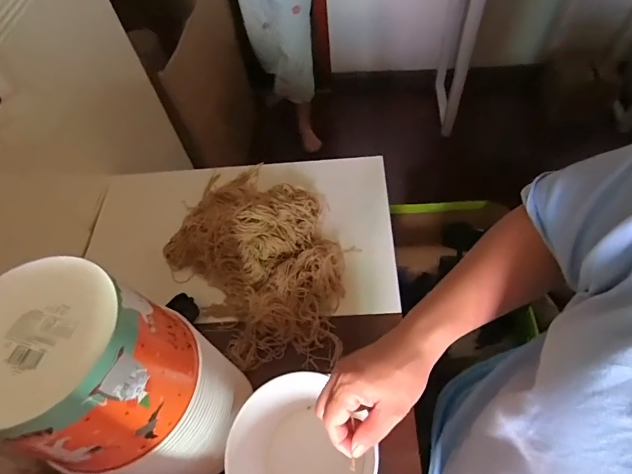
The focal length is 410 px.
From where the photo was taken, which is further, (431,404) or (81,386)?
(431,404)

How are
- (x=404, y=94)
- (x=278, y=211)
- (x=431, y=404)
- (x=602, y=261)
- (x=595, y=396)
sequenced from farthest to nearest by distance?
(x=404, y=94)
(x=278, y=211)
(x=431, y=404)
(x=602, y=261)
(x=595, y=396)

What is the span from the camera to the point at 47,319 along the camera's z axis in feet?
1.06

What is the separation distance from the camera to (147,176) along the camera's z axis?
855 millimetres

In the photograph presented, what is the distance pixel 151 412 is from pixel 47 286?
0.435 ft

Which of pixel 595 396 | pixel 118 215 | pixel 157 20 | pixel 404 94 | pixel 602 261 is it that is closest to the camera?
pixel 595 396

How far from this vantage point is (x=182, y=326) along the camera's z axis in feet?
1.36

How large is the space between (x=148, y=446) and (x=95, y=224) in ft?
1.83

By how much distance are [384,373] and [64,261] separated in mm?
278

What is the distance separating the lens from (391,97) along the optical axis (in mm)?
1934

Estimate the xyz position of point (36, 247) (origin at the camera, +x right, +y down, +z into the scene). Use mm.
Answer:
(-520, 19, 789)

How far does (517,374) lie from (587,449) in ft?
0.51

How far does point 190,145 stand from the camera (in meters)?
1.31

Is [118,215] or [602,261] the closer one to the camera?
[602,261]

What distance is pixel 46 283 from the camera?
1.102 ft

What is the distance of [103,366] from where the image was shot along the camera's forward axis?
0.30 m

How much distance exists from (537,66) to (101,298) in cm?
271.5

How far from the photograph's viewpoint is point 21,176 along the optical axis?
75.5 cm

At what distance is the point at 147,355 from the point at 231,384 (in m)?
0.21

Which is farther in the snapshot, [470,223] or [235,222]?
[470,223]

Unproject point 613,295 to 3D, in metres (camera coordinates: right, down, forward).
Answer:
(0.187, 0.036, 0.246)

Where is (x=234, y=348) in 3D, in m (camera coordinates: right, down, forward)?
(-0.126, 0.174, 0.644)

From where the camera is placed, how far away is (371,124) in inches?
80.81
